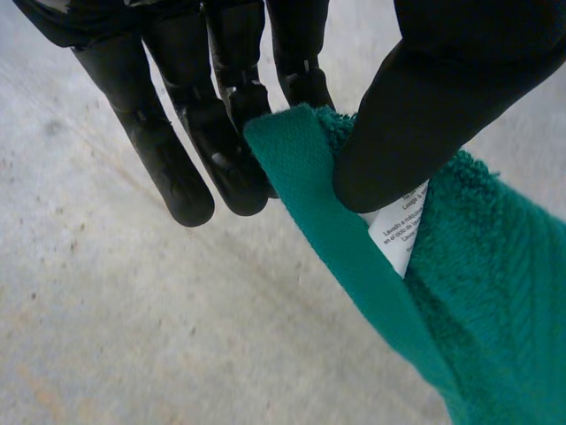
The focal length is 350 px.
depth at pixel (265, 272): 65 cm.
pixel (261, 281) to pixel (82, 127) dist: 54 cm.
real distance pixel (333, 368) to pixel (68, 274): 50 cm.
pixel (68, 274) camera range: 62 cm.
pixel (333, 368) z-depth: 58 cm.
viewer distance to pixel (41, 384): 54 cm.
